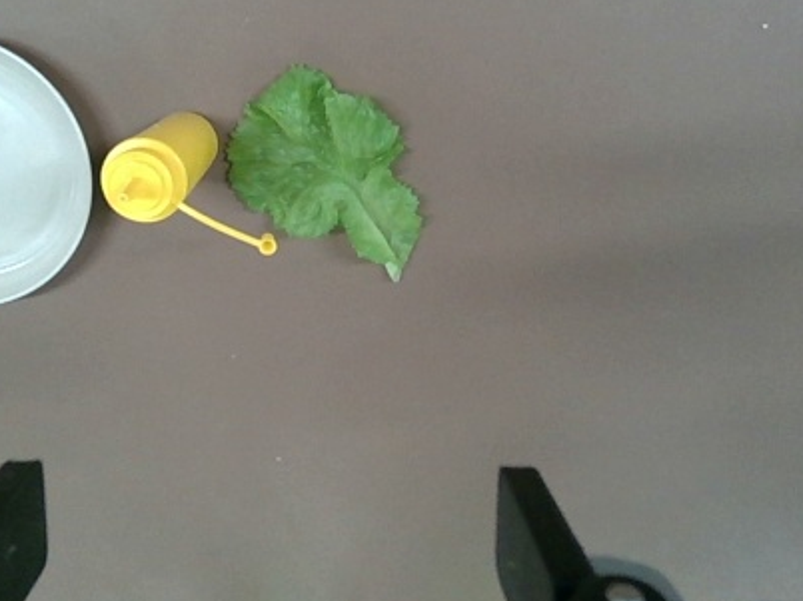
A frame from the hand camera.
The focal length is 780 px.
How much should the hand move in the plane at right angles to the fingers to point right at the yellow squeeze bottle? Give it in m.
0.080 to the left; 0.048 up
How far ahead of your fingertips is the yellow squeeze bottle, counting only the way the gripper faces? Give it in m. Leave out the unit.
0.255
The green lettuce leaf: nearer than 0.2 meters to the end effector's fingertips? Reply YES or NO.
NO
